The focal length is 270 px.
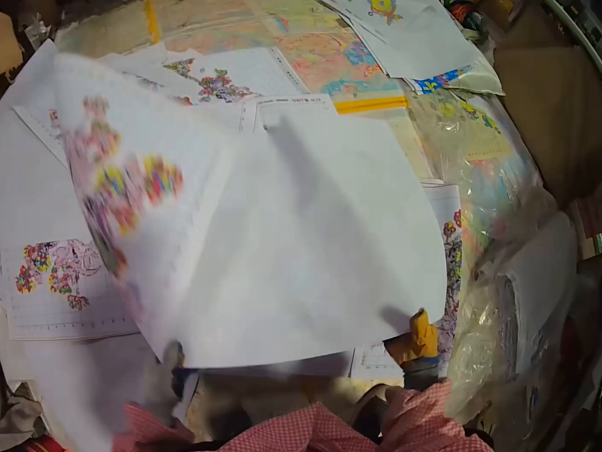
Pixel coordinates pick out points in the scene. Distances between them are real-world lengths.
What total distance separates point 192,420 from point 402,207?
0.61m

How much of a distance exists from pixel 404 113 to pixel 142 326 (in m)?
0.89

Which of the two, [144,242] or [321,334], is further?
[321,334]

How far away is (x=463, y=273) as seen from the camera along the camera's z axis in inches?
26.15

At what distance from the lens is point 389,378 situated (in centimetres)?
54.3

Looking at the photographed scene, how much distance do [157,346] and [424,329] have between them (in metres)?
0.37

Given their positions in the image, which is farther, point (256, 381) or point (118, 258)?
point (256, 381)

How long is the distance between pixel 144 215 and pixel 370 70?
866 mm

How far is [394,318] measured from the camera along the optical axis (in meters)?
0.37

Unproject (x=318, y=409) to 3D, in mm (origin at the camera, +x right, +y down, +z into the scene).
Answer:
(41, 279, 336)

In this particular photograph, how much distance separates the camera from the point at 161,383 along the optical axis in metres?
0.28

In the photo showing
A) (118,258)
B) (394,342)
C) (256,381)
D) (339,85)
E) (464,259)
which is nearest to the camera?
(118,258)

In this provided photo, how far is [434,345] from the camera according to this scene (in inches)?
13.32

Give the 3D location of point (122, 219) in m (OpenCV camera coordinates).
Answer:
(-0.225, -0.009, 0.282)

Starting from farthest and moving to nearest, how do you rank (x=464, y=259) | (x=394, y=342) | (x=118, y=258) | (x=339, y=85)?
1. (x=339, y=85)
2. (x=464, y=259)
3. (x=394, y=342)
4. (x=118, y=258)

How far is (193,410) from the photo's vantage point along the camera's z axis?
0.43 meters

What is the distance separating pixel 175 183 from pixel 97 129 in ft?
0.48

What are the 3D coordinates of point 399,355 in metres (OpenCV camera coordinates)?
(0.163, 0.198, 0.358)

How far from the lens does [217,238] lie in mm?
481

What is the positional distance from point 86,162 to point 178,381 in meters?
0.35

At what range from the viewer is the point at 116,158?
0.28 metres

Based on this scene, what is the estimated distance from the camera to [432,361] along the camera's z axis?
332mm
